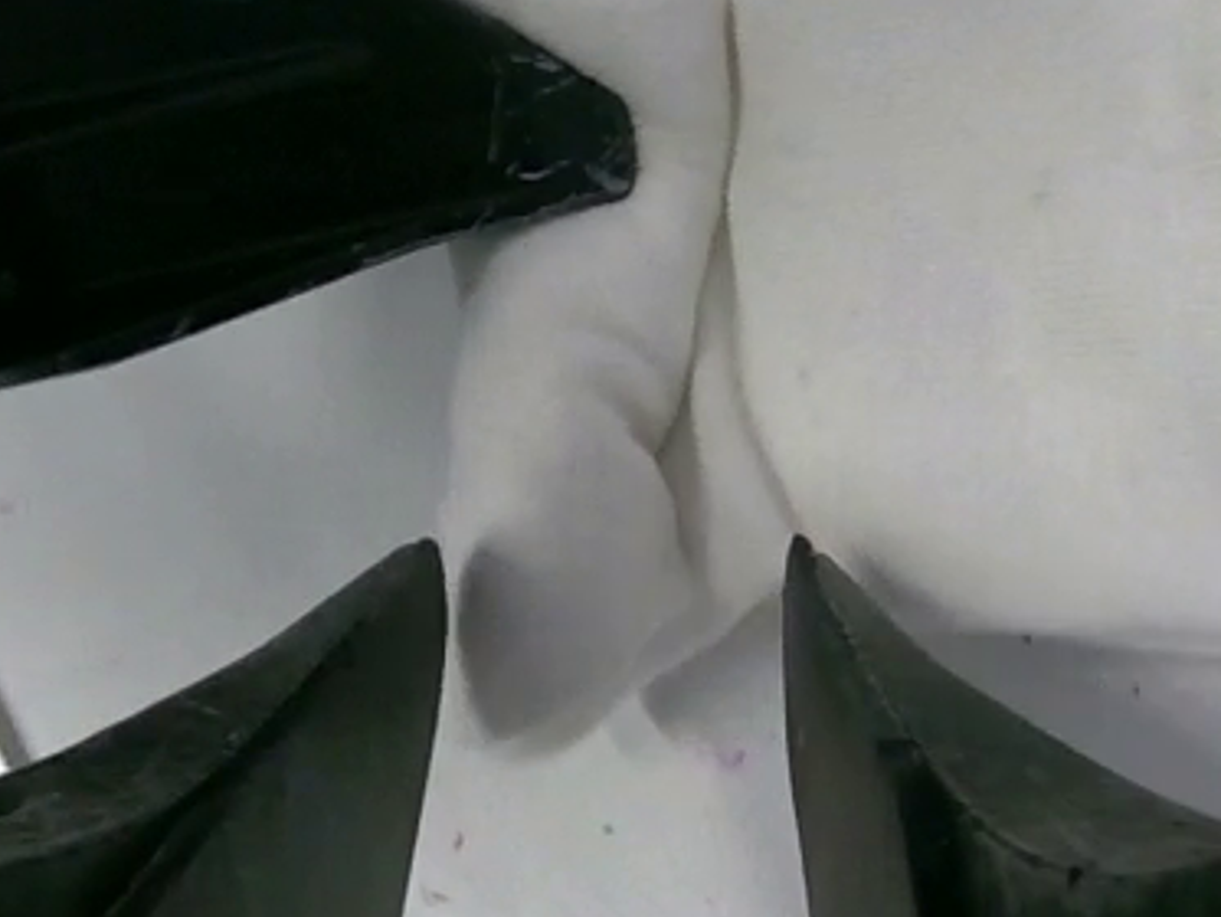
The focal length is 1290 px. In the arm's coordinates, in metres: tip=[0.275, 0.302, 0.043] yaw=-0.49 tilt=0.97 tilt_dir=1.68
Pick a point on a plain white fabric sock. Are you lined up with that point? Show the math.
Plain white fabric sock: pixel (1206, 155)
Where the gripper would land if lowered vertically: (669, 561)
Error right in the image ≈ 0.056 m
Error up in the image ≈ 0.047 m
Image right, in the arm's axes = (cos(yaw), sin(yaw)) = (cos(-0.49), sin(-0.49)) = (0.882, -0.471)
Image up, in the arm's axes = (-sin(yaw), cos(yaw)) = (0.471, 0.882)
Move = error right × image right + error up × image up = 0.056 × (0.882, -0.471) + 0.047 × (0.471, 0.882) = (0.072, 0.015) m
Goal = tip + move = (0.275, 0.302) + (0.072, 0.015) = (0.347, 0.317) m
Distance to move = √(0.072² + 0.015²) = 0.074 m
Lined up (within 0.02 m)? 0.074 ≥ 0.02, so no
